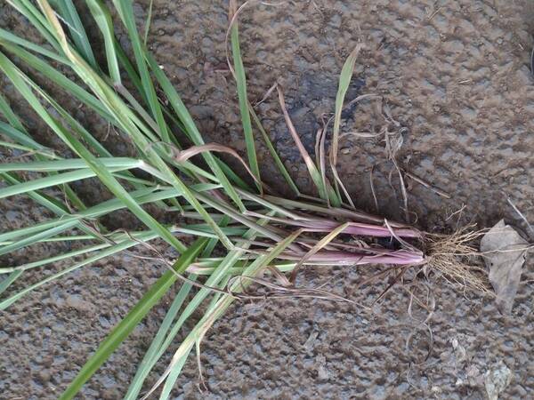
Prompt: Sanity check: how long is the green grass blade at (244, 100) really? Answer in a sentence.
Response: Measured end to end, the green grass blade at (244, 100) is approximately 17.0 cm.

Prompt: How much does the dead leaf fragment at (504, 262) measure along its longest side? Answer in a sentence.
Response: The actual length of the dead leaf fragment at (504, 262) is close to 9.3 cm.

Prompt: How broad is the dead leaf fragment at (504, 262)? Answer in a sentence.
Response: To grasp the dead leaf fragment at (504, 262), the gripper must open about 3.8 cm.

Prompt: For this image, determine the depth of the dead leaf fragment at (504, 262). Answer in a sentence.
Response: The dead leaf fragment at (504, 262) sits 78.4 cm from the camera.

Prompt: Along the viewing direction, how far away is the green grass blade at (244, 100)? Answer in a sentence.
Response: Judging by eye, the green grass blade at (244, 100) is 71.7 cm from the camera.

